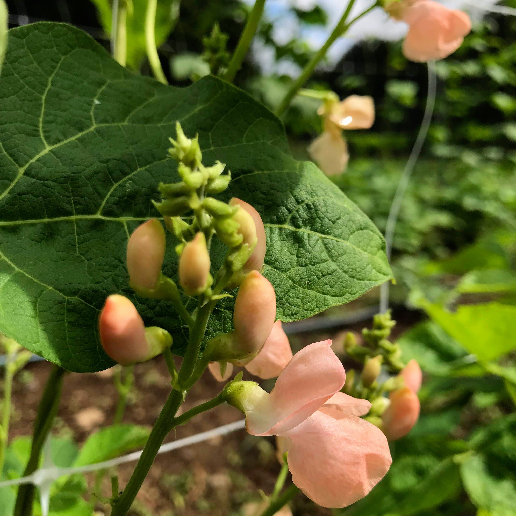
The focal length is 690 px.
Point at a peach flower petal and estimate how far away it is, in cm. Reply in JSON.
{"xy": [337, 457], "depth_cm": 10.2}
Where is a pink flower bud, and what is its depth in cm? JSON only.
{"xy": [254, 313], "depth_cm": 10.0}
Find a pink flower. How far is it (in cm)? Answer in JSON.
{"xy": [318, 427], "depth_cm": 10.4}
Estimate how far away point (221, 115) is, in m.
0.130
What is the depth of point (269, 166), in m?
0.127
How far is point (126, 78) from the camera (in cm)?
13.5
